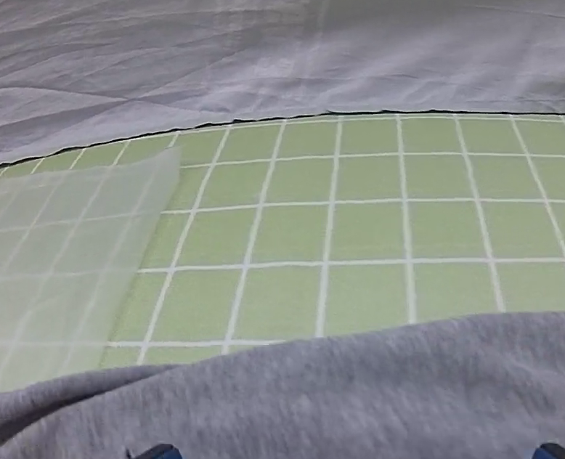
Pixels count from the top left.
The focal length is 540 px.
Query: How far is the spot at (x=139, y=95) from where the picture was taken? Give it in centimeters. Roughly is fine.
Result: 41 centimeters
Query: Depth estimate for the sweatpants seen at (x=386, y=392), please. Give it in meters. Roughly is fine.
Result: 0.17 meters
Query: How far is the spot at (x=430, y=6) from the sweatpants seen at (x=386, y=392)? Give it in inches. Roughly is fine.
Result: 11 inches
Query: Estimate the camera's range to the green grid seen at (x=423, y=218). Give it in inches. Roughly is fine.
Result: 11 inches
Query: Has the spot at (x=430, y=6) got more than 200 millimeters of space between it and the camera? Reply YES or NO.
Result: YES
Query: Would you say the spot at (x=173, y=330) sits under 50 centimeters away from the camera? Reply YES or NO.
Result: YES
